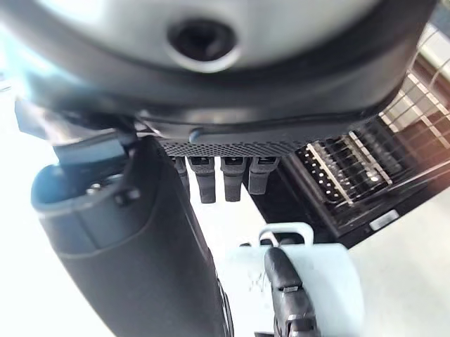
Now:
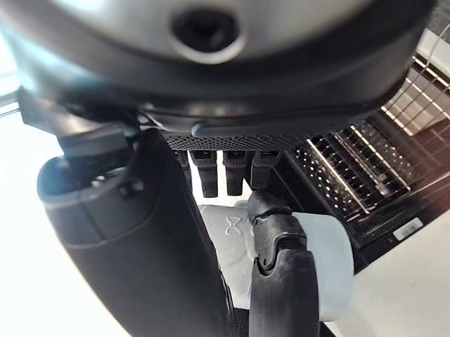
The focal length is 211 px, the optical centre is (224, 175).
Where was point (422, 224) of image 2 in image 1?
[398, 216]
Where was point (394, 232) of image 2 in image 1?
[371, 223]
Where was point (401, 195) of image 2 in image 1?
[382, 189]
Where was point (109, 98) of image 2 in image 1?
on the gripper
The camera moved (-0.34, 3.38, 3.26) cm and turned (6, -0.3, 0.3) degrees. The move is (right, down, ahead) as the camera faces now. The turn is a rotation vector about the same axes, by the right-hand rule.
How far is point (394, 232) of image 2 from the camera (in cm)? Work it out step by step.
In image 1: (371, 223)
Lens distortion: small
Without the rotation = (371, 223) rotated by (-6, 0.3, -0.3) degrees = (377, 246)
Disparity in x = 377 - 394 = -17 px
Pixels from centre = 377 - 224 = 153 px
Depth = (focal length · move right - pixels from centre · move ahead) / disparity = (211 · (-0.34) - 153 · 3.26) / (-17) = (-71.74 - 498.78) / (-17) = -570.52 / (-17) = 33.6 cm
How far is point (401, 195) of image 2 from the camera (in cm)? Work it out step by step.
In image 1: (382, 189)
Lens distortion: small
Without the rotation = (382, 189) rotated by (-6, 0.3, -0.3) degrees = (386, 211)
Disparity in y = 211 - 195 = 16 px
Pixels from centre = 211 - 175 = 36 px
Depth = (focal length · move down - pixels from centre · move ahead) / disparity = (211 · 3.38 - 36 · 3.26) / 16 = (713.18 - 117.36) / 16 = 595.82 / 16 = 37.2 cm
